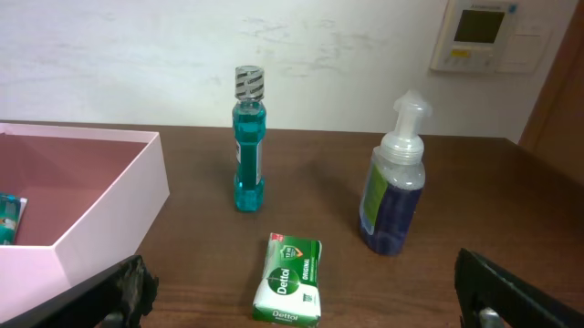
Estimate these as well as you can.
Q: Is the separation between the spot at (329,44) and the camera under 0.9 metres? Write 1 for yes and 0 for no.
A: 1
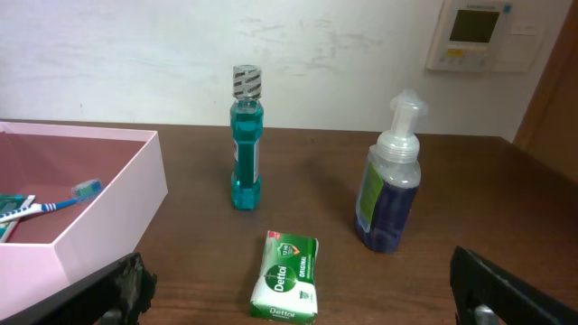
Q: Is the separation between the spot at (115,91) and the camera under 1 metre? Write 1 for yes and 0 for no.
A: 1
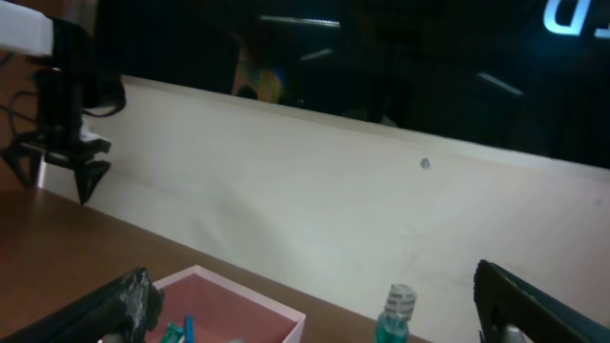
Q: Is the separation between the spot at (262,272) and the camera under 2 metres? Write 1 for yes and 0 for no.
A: 1
